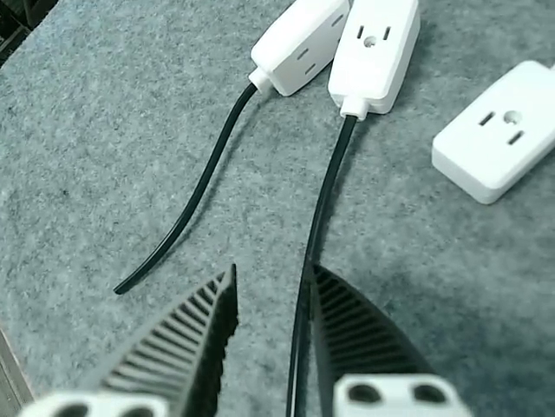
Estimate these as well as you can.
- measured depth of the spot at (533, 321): 13.5 cm
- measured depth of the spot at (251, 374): 16.3 cm
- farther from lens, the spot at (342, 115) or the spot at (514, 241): The spot at (342, 115)
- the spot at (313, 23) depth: 17.9 cm
